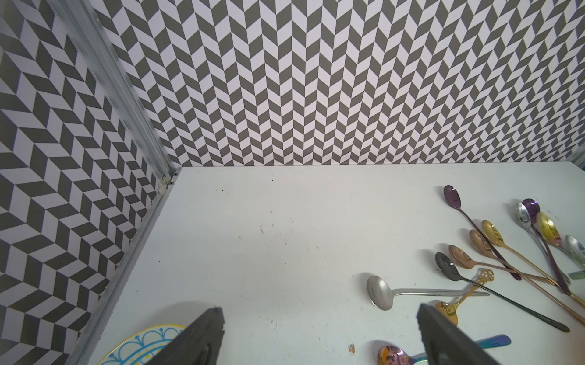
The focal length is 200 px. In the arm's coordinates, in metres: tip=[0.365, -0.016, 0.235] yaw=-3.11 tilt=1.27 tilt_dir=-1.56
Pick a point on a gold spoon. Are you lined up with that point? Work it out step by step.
Gold spoon: pixel (448, 308)
Spot straight below the gripper: below the picture
Error right in the picture ≈ 0.227 m
Error up in the picture ≈ 0.076 m
Picture right, in the arm's axes = (cos(yaw), sin(yaw)) = (cos(-3.11), sin(-3.11)) = (-1.000, -0.032)
Picture up, in the arm's axes = (-sin(yaw), cos(yaw)) = (0.032, -1.000)
Move = error right · picture right + error up · picture up = 0.227 · (-1.000, -0.032) + 0.076 · (0.032, -1.000) = (-0.225, -0.083) m
Goal = tip + move = (0.365, -0.016) + (-0.225, -0.083) = (0.140, -0.099) m
Length of the move = √((-0.225)² + (-0.083)²) = 0.240 m
Lined up (within 0.02 m)? 0.240 ≥ 0.02, so no
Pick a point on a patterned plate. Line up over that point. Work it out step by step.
Patterned plate: pixel (137, 350)
Spot straight below the gripper: below the picture
Error right in the picture ≈ -0.204 m
Error up in the picture ≈ 0.023 m
Picture right, in the arm's axes = (cos(yaw), sin(yaw)) = (cos(-3.11), sin(-3.11)) = (-1.000, -0.032)
Picture up, in the arm's axes = (-sin(yaw), cos(yaw)) = (0.032, -1.000)
Move = error right · picture right + error up · picture up = -0.204 · (-1.000, -0.032) + 0.023 · (0.032, -1.000) = (0.205, -0.016) m
Goal = tip + move = (0.365, -0.016) + (0.205, -0.016) = (0.570, -0.032) m
Length of the move = √(0.205² + (-0.016)²) = 0.206 m
Lined up before the move (within 0.02 m)? 0.206 ≥ 0.02, so no
